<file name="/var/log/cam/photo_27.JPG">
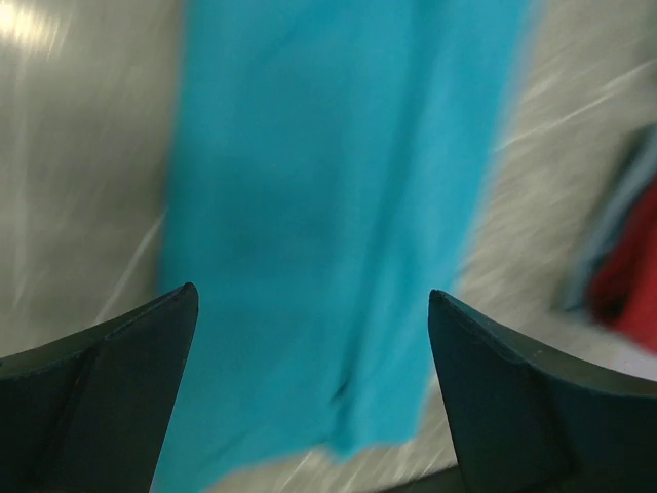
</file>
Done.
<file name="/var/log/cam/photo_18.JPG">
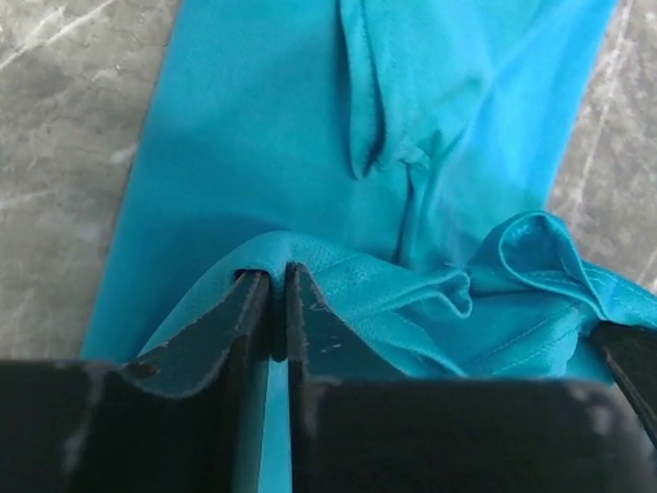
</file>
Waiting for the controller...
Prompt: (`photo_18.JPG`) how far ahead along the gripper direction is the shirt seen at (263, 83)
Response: About 79 mm.

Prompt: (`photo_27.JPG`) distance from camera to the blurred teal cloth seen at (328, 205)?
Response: About 244 mm.

